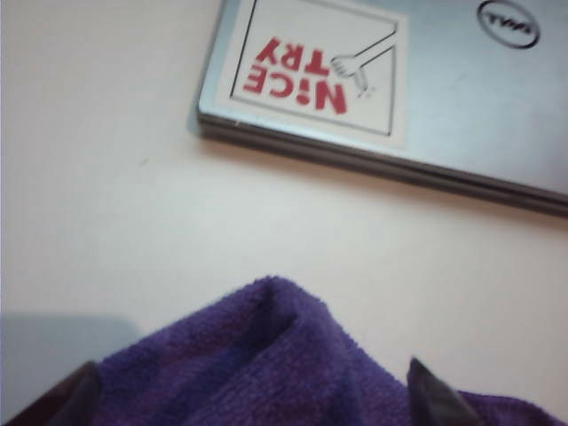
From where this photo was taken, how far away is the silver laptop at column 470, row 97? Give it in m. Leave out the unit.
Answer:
0.211
